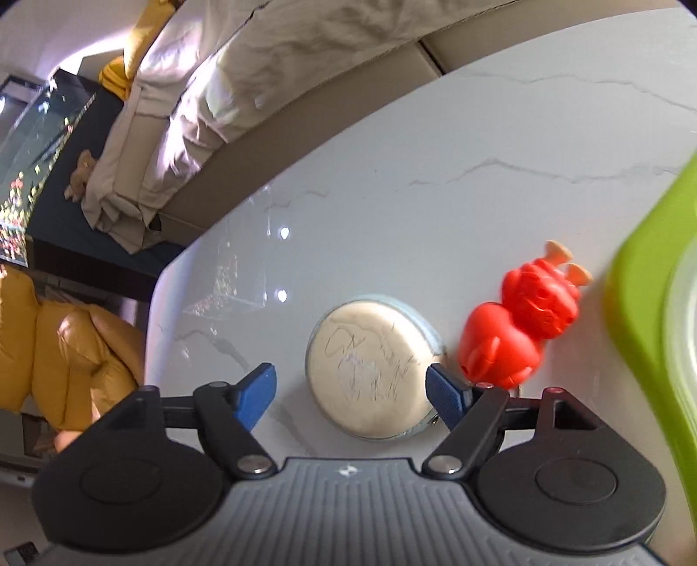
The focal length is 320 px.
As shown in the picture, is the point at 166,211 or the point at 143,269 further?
the point at 143,269

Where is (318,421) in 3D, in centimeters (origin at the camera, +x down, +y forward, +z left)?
(11.0, 26.7, 2.6)

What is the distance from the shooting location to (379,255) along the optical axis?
10.55 inches

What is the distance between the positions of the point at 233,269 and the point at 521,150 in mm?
364

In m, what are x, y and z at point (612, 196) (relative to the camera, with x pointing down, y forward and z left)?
(-0.064, 0.155, -0.174)

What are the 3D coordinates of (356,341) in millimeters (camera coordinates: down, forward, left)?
(31, 212, -6)

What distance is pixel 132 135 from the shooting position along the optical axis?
39.03 inches

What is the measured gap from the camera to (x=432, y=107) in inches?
10.55

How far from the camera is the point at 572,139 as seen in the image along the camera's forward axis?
17.8 centimetres

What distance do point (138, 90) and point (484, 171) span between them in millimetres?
1551

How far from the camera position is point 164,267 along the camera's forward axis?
4.247ft

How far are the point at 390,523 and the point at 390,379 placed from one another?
0.501 feet

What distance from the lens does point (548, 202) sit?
0.186 m

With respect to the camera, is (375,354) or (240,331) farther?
(240,331)

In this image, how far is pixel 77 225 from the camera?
96.9 centimetres

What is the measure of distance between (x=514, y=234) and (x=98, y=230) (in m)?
1.461

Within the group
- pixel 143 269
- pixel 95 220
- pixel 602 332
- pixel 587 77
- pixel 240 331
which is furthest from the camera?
pixel 143 269

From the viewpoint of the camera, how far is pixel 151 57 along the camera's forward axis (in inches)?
35.90

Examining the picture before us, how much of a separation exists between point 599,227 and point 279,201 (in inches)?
13.50

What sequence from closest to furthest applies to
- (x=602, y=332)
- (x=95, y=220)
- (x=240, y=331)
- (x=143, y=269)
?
1. (x=602, y=332)
2. (x=240, y=331)
3. (x=95, y=220)
4. (x=143, y=269)

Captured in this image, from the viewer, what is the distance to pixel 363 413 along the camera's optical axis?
19.8 centimetres

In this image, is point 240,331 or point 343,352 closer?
point 343,352

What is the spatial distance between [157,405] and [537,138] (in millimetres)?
276
